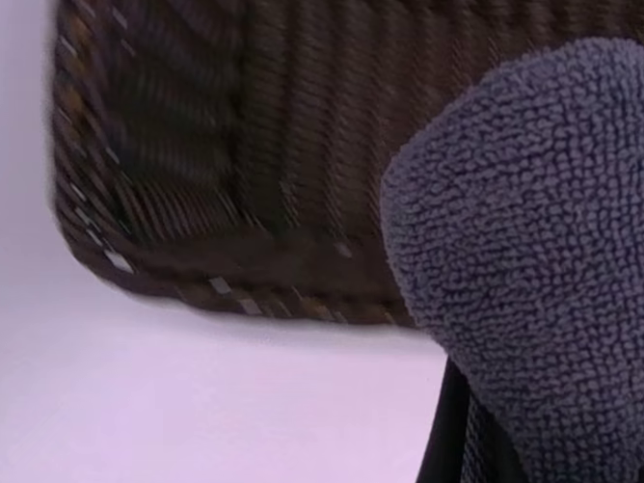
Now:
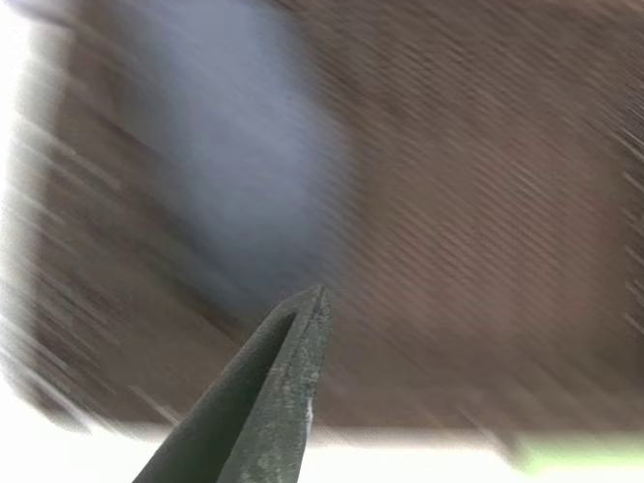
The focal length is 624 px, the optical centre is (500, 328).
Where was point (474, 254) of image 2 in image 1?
hidden
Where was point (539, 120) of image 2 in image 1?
hidden
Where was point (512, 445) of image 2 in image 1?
hidden
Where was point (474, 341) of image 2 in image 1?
hidden
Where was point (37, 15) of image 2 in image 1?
out of view
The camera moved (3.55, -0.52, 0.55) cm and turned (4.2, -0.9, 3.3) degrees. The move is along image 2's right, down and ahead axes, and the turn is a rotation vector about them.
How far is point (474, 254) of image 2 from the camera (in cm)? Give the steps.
Same point in image 1: hidden, so can't triangulate
Depth ≈ 34.1 cm
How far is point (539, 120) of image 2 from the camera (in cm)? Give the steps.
Same point in image 1: hidden, so can't triangulate
Depth ≈ 35.9 cm
